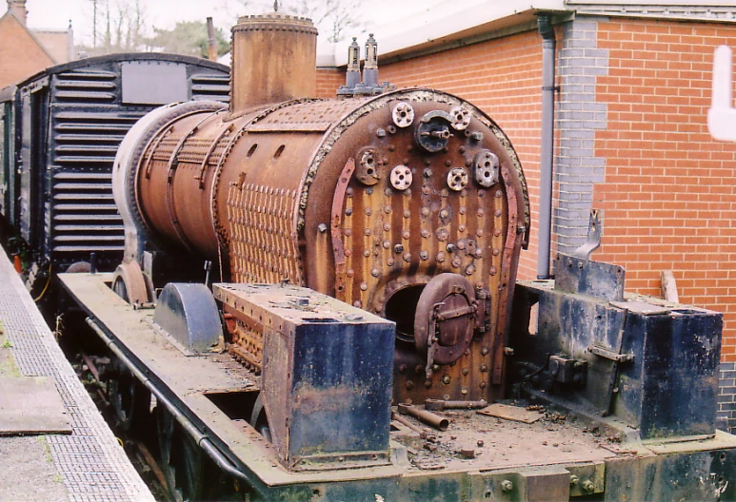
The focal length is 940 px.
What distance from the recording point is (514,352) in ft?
18.1

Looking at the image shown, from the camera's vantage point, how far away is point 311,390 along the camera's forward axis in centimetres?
380

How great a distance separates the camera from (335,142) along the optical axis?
15.5ft

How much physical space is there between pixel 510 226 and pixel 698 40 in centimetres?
339

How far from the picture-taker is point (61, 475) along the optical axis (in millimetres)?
4082

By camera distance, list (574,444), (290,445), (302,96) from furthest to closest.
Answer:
(302,96), (574,444), (290,445)

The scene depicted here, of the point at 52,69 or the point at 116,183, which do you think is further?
the point at 52,69

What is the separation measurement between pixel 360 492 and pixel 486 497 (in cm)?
59

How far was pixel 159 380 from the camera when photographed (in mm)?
5254

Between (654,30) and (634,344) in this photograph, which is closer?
(634,344)

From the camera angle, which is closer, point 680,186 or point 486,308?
point 486,308

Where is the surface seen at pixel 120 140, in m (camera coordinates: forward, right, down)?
(10.39, -2.74, -1.23)

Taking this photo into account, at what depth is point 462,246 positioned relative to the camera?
5062mm

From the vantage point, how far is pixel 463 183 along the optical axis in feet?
16.4

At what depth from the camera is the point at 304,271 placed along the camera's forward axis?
4805 mm

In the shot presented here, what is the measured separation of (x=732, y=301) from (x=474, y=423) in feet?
12.6

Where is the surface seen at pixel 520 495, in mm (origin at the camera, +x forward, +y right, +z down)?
(3982, 645, 1039)

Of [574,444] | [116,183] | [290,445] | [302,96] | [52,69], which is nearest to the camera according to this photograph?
[290,445]

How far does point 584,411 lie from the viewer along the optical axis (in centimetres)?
479

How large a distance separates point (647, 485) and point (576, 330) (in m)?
0.96

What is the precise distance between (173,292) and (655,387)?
9.73ft

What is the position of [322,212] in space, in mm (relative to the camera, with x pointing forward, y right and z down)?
(4723, -230, -194)

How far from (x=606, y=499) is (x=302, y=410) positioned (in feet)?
4.77
